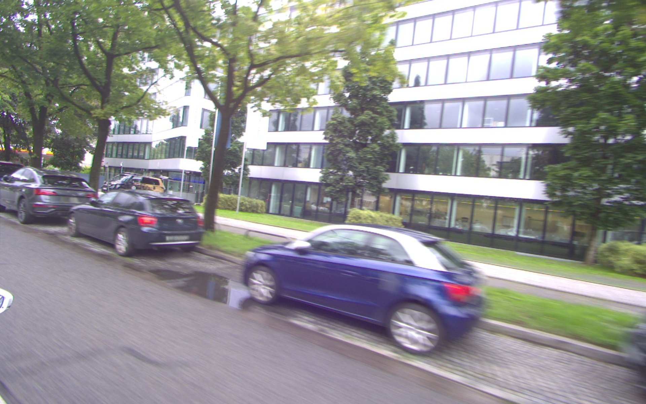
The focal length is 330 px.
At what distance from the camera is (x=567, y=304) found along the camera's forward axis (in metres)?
6.39

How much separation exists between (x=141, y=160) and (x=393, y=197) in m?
35.2

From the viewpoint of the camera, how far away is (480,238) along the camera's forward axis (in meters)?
22.4

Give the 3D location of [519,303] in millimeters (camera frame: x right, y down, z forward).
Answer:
(3653, 1667, 6219)

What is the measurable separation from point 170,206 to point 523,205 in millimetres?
21207

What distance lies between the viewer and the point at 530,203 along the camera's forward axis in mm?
21042

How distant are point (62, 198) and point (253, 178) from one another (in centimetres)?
2335

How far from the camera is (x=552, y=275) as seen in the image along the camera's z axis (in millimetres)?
9879

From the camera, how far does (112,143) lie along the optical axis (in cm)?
4817

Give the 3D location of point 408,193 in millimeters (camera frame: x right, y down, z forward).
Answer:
(6381, -1276, 25067)

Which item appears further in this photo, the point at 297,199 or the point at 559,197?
the point at 297,199

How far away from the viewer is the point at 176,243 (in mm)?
7468

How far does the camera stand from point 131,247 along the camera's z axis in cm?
719

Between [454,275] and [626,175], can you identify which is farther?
[626,175]

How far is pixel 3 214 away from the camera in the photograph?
11.3 meters

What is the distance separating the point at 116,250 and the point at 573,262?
19.6 metres

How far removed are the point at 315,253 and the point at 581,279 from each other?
9068 millimetres

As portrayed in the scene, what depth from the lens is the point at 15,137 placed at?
39.1 m

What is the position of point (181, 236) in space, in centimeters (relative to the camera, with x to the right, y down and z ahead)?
(-326, 57, 759)

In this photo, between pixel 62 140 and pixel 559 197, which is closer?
pixel 559 197

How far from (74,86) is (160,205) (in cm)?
1442

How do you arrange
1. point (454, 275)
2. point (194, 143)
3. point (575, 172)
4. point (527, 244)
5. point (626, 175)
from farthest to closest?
point (194, 143) > point (527, 244) > point (575, 172) > point (626, 175) > point (454, 275)

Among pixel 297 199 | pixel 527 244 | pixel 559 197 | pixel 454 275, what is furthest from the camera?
pixel 297 199
